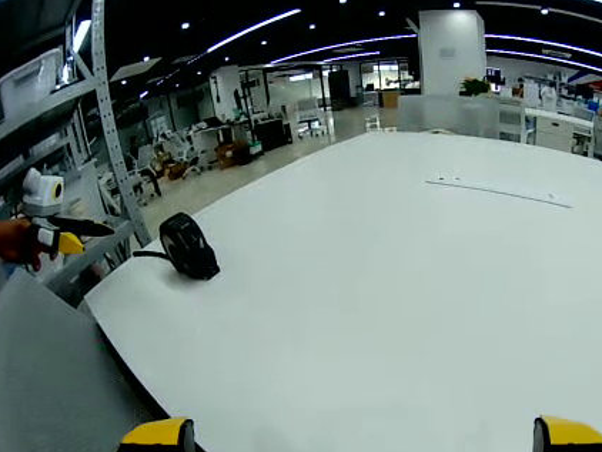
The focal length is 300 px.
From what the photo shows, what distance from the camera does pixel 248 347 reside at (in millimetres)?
274

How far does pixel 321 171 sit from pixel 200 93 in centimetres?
646.0

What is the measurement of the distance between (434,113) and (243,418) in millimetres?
1305

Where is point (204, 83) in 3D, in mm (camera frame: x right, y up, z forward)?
(-2250, 3195, 5964)

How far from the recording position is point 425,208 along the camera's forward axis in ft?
1.531

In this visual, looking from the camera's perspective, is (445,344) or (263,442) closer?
(263,442)

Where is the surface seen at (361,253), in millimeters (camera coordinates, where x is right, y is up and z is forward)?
(78, -35, 383)

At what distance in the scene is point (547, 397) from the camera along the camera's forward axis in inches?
5.59

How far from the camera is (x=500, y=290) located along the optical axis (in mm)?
261

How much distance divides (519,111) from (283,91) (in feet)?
15.661

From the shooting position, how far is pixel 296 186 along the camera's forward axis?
69.6cm

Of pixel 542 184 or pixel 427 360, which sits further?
pixel 542 184

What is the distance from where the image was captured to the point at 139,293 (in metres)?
0.424

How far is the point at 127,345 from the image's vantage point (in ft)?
1.039

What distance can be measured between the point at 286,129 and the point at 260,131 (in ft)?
1.904

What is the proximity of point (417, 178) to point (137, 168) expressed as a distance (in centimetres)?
502.5

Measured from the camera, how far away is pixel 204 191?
12.838 ft

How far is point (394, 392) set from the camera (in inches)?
7.62

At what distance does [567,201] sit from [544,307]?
0.354m

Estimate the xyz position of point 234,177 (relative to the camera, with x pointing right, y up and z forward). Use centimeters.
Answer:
(-94.4, 69.5, 416.5)

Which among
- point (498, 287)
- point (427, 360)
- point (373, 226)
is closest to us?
point (427, 360)

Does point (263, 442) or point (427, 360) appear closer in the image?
point (263, 442)

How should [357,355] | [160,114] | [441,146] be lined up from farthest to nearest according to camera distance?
[160,114]
[441,146]
[357,355]
